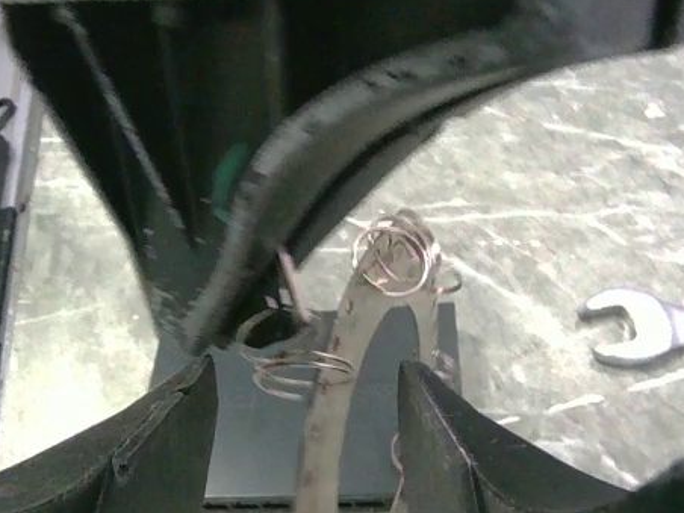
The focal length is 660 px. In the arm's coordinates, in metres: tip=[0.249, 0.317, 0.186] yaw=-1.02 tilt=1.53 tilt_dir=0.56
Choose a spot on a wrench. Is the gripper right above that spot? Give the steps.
Wrench: at (671, 327)
Going straight down, the gripper lands at: (307, 377)
Error right in the picture: about 0.149 m
Error up in the picture: about 0.111 m
Picture right, in the arm's axes = (cos(yaw), sin(yaw)) = (cos(-1.02), sin(-1.02)) = (0.523, -0.852)
Picture up, in the arm's axes = (-sin(yaw), cos(yaw)) = (0.852, 0.523)
Move = error right * picture right + error up * picture up = 0.149 * (0.523, -0.852) + 0.111 * (0.852, 0.523) = (0.172, -0.069) m
New position = tip + move = (0.249, 0.317) + (0.172, -0.069) = (0.421, 0.248) m
Length of the move = sqrt(0.172^2 + (-0.069)^2) = 0.185 m
Lined up (within 0.02 m)? 0.185 >= 0.02, so no
